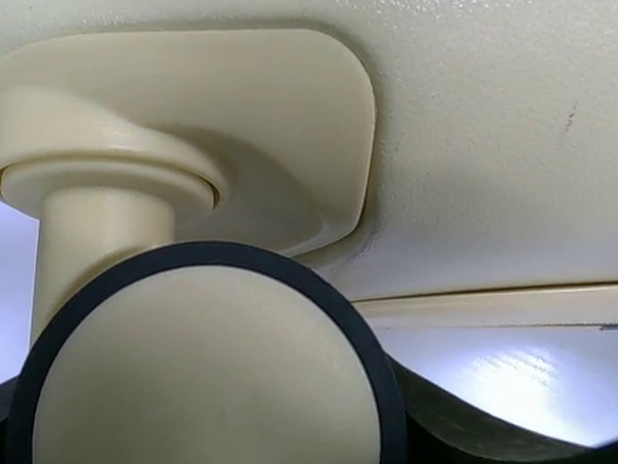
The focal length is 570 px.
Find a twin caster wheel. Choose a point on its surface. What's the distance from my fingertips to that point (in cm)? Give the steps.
Where the fingertips would meet: at (223, 330), depth ≈ 14.9 cm
Twin caster wheel: at (207, 417), depth ≈ 7.7 cm
Ahead = object depth − fingertip depth = 7.7 − 14.9 = -7.2 cm
Right of the fingertips ≈ 0.0 cm
Down from the fingertips ≈ 0.3 cm
Total distance = √(ahead² + right² + down²) = √((-7.2)² + 0.0² + 0.3²) = 7.2 cm
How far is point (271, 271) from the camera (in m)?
0.081
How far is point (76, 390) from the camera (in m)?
0.078
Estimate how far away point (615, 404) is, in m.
0.280
